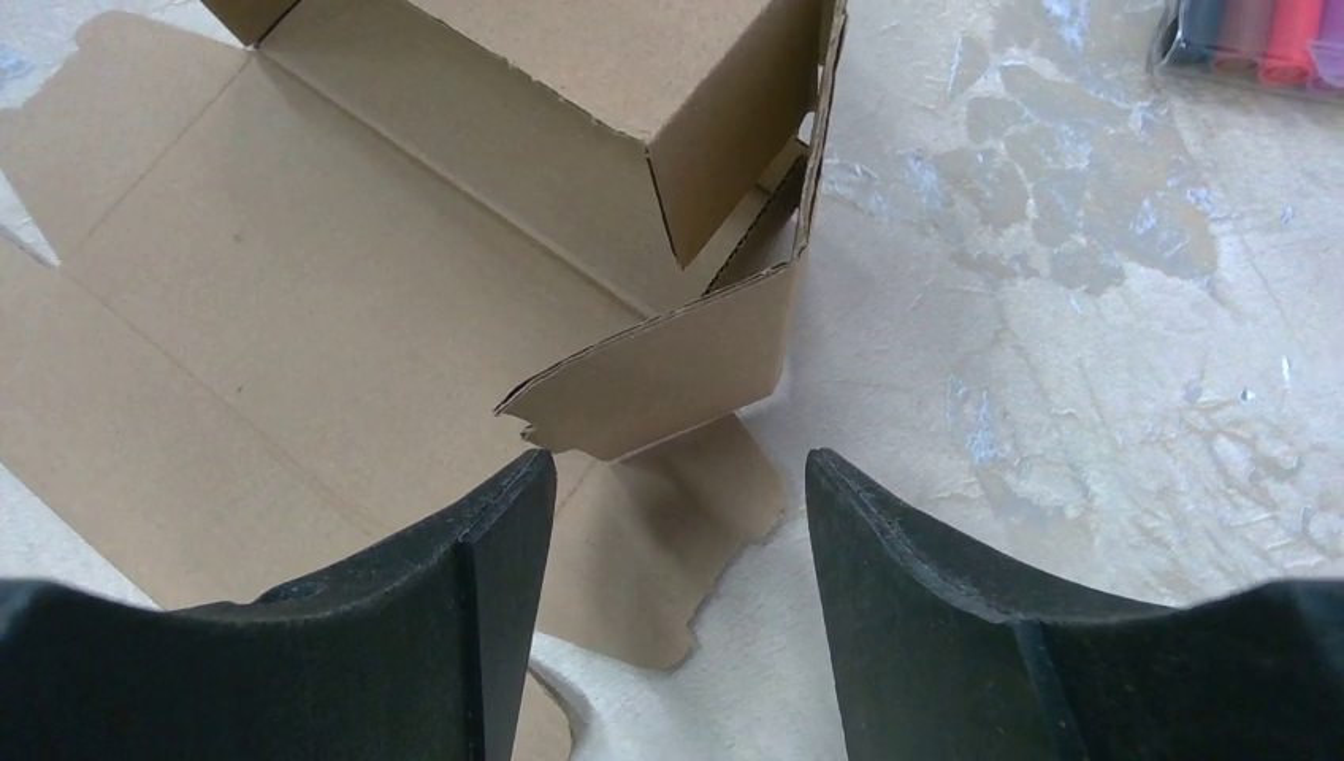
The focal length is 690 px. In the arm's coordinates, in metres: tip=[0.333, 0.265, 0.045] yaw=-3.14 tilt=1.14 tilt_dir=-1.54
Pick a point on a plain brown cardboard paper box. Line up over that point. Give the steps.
Plain brown cardboard paper box: at (273, 340)
Where the gripper would land: (688, 480)
Error right in the picture ≈ -0.121 m
Error up in the picture ≈ 0.041 m
Picture right, in the arm's axes = (cos(yaw), sin(yaw)) = (cos(-3.14), sin(-3.14)) = (-1.000, -0.002)
Picture up, in the arm's axes = (-sin(yaw), cos(yaw)) = (0.002, -1.000)
Move = error right * picture right + error up * picture up = -0.121 * (-1.000, -0.002) + 0.041 * (0.002, -1.000) = (0.121, -0.041) m
Target = tip + move = (0.333, 0.265) + (0.121, -0.041) = (0.454, 0.224) m
Distance to move = sqrt(0.121^2 + (-0.041)^2) = 0.128 m
Lined up already (within 0.02 m)? 0.128 >= 0.02, so no
